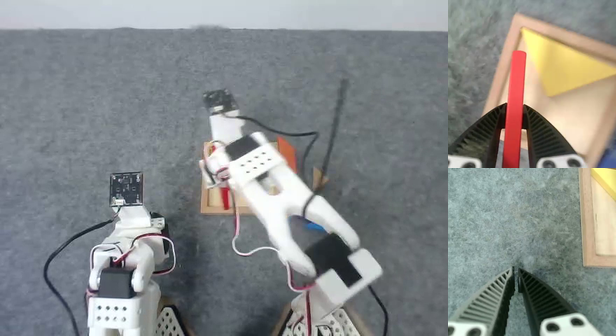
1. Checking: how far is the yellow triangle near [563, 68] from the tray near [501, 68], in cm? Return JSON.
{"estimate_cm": 6.1}
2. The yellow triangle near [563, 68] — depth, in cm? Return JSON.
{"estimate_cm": 15.1}
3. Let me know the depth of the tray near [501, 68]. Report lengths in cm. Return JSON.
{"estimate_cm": 15.8}
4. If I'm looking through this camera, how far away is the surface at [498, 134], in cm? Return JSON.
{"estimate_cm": 10.3}
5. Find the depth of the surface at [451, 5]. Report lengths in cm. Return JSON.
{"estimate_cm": 15.5}
